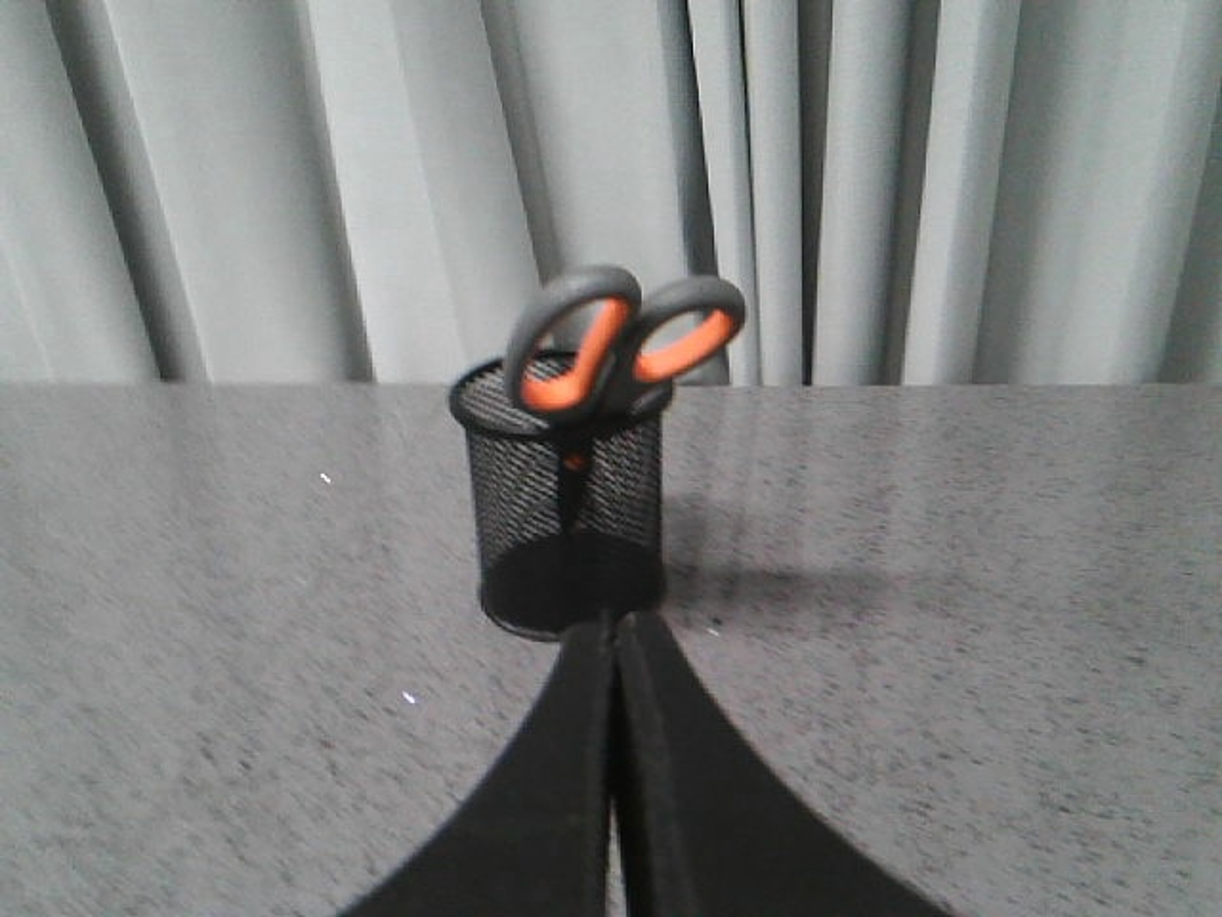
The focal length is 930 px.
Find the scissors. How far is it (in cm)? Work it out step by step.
Position in the image: (617, 373)
Opposite edges: (506, 357), (743, 316)
Apparent span = √((743 − 506)² + (357 − 316)²) = 241 px
True span ≈ 7.6 cm
Depth = focal length × true span / apparent span = 930 × 7.6 / 241 = 29.3 cm
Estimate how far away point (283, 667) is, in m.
0.37
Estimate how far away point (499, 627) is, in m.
0.38
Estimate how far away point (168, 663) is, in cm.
37.0
